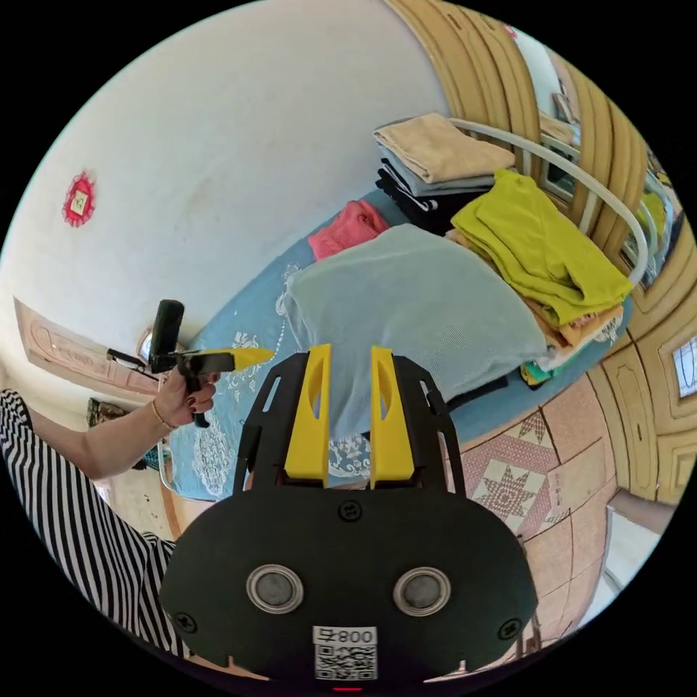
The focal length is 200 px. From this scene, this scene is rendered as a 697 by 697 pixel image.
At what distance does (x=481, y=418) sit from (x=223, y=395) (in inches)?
41.98

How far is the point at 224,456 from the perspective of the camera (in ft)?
2.518

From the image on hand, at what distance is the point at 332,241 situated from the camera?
65.0 centimetres

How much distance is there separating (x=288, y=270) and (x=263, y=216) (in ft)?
1.018

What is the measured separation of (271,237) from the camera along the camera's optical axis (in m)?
0.917

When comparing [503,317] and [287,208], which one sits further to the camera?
[287,208]

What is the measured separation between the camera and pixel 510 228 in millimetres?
306

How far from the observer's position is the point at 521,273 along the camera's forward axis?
0.297 meters

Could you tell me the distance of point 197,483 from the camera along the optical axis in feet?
2.721

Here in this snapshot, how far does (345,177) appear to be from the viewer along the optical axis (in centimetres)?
75.4

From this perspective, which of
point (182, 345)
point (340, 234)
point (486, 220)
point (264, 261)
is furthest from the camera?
point (182, 345)

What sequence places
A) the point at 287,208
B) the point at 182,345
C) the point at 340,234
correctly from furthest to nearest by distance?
the point at 182,345
the point at 287,208
the point at 340,234

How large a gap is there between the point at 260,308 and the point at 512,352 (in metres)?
1.003

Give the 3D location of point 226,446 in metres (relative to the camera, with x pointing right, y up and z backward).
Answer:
(-0.575, -0.427, -0.776)

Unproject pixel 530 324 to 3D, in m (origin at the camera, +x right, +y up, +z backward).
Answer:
(0.229, 0.038, -0.198)

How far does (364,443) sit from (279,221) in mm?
1043

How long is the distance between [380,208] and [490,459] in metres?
1.304

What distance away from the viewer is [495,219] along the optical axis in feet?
1.054

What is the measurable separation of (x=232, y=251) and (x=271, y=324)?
495mm

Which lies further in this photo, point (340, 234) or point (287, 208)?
point (287, 208)

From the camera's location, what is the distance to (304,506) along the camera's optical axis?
45 mm

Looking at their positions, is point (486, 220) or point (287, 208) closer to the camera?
point (486, 220)

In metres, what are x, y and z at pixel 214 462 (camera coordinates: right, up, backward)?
(-0.684, -0.539, -0.793)
